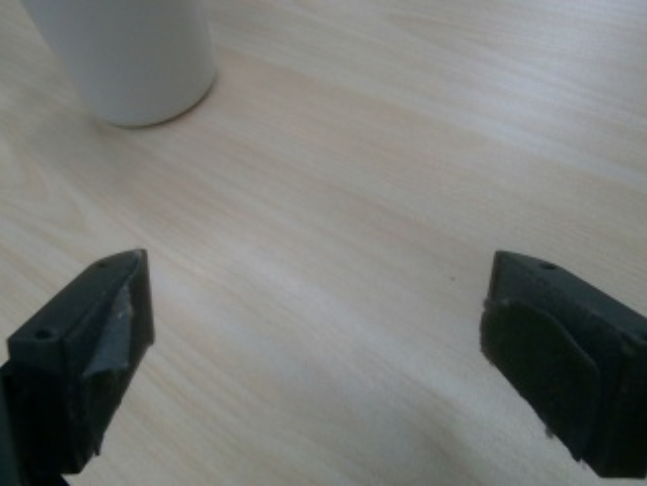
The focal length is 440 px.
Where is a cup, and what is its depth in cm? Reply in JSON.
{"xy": [132, 53], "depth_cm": 18.6}
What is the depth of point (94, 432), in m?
0.069
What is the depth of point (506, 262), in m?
0.089
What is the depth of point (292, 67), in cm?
22.7
